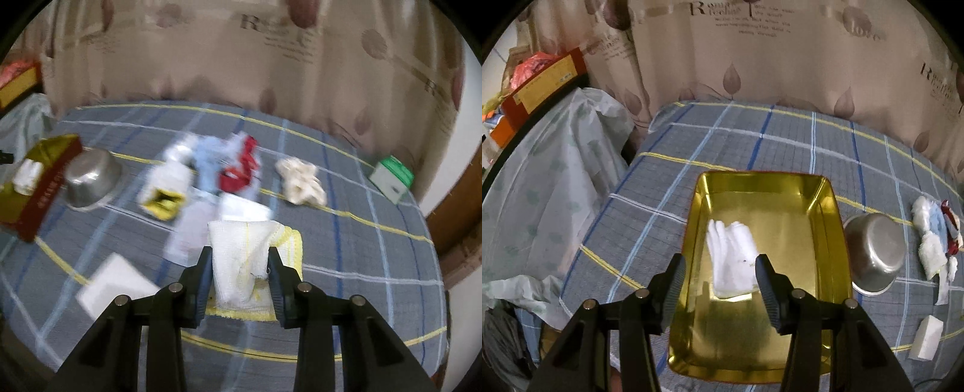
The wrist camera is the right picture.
### What's the white folded cloth at pixel (734, 256)'s width?
A) 10 cm
B) 5 cm
C) 3 cm
B

### Estimate the distance that separates the gold tray at pixel (828, 241) and the white folded cloth at pixel (734, 256).
A) 27 cm
B) 12 cm
C) 124 cm
D) 58 cm
B

### From where this photo was taken, how far away is the white folded cloth at pixel (734, 256)?
A) 11 cm
B) 19 cm
C) 32 cm
B

